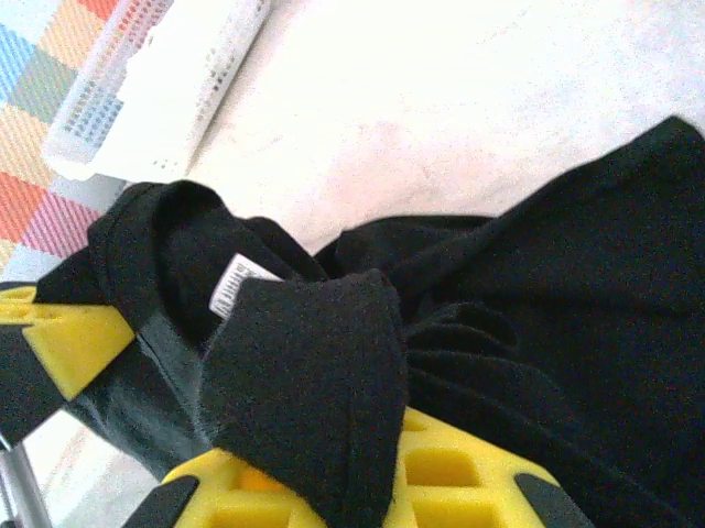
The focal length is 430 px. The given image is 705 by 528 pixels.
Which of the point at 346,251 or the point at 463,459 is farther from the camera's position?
the point at 346,251

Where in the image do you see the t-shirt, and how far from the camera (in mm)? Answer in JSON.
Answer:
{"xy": [321, 375], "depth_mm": 63}

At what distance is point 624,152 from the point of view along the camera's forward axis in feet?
0.713

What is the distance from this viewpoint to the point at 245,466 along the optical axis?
0.214 feet

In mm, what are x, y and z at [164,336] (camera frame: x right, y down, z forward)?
(-70, 27, 165)

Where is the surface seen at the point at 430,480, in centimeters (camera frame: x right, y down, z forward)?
(1.4, 3.6, 7.2)

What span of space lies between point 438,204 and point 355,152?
0.103 metres

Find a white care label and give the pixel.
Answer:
(229, 284)

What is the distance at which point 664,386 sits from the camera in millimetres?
180

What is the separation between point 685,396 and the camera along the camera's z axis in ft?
0.573

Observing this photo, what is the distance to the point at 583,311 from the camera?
207 mm

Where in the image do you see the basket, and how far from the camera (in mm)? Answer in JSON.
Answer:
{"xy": [166, 89], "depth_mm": 471}

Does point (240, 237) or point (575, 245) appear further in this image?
point (575, 245)

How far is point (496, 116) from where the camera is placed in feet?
0.952

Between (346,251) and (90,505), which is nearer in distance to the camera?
(346,251)

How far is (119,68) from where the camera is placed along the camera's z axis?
62.3 cm

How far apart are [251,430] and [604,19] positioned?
12.69 inches

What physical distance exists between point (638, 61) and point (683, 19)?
0.028 m

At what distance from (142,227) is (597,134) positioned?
24.4 centimetres

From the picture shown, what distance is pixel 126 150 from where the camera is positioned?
1.489 feet
